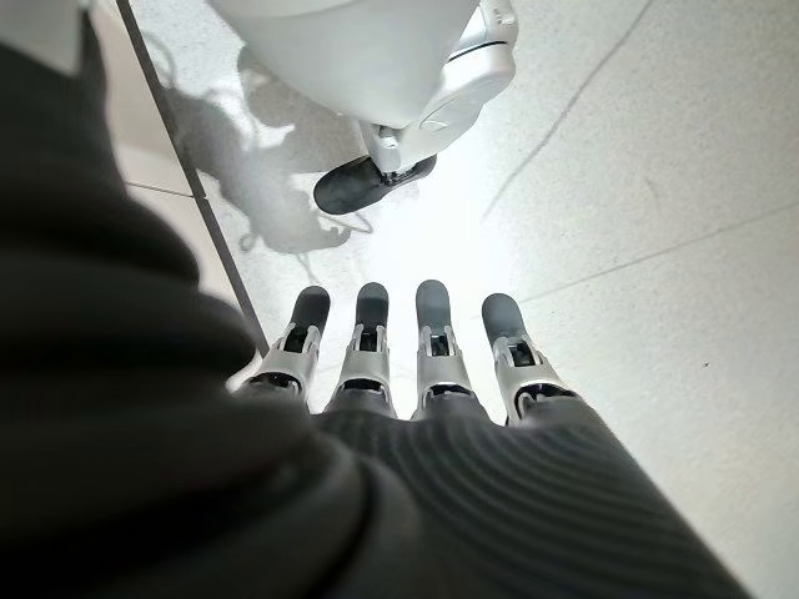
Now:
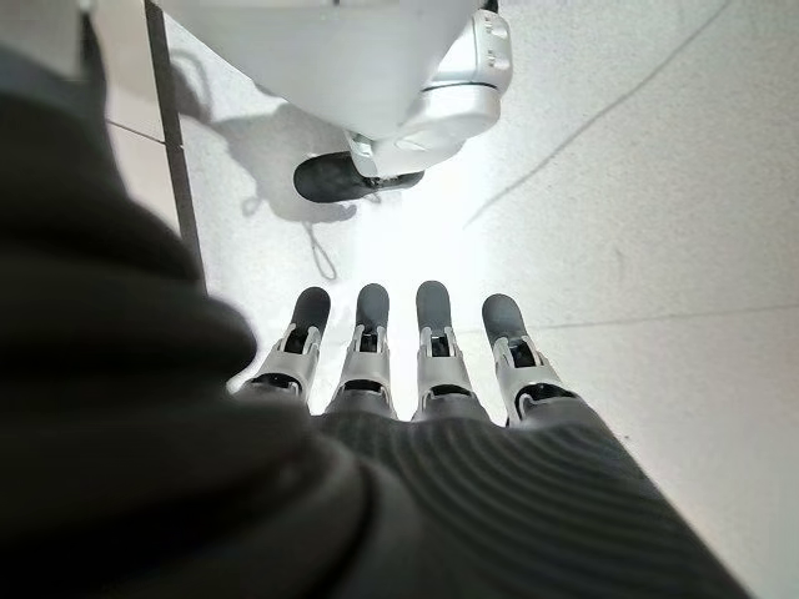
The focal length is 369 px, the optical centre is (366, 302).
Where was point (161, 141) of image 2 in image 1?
[190, 195]
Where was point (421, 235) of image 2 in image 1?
[446, 217]
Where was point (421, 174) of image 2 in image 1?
[434, 158]
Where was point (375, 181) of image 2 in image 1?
[392, 178]
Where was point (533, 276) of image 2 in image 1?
[568, 227]
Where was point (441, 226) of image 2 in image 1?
[464, 204]
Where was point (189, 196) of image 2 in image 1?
[223, 240]
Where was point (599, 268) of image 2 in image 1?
[633, 202]
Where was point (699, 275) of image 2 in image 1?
[737, 182]
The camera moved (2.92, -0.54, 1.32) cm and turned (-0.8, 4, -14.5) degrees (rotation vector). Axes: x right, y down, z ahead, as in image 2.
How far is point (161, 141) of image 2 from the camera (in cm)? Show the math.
In image 1: (190, 195)
Lens distortion: small
Corrected for the turn = (190, 195) rotated by (0.8, -4, 14.5) degrees = (191, 140)
Shift in x = 191 - 161 = 30 px
Pixels from centre = 191 - 366 = -175 px
Depth = (focal length · move right - pixels from centre · move ahead) / shift = (369 · 2.92 - (-175) · 1.32) / 30 = (1077.48 - (-231)) / 30 = 1308.48 / 30 = 43.6 cm
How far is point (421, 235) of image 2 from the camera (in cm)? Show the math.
In image 1: (446, 217)
Lens distortion: small
Corrected for the turn = (446, 217) rotated by (0.8, -4, 14.5) degrees = (439, 232)
Shift in x = 439 - 421 = 18 px
Pixels from centre = 439 - 366 = 73 px
Depth = (focal length · move right - pixels from centre · move ahead) / shift = (369 · 2.92 - 73 · 1.32) / 18 = (1077.48 - 96.36) / 18 = 981.12 / 18 = 54.5 cm
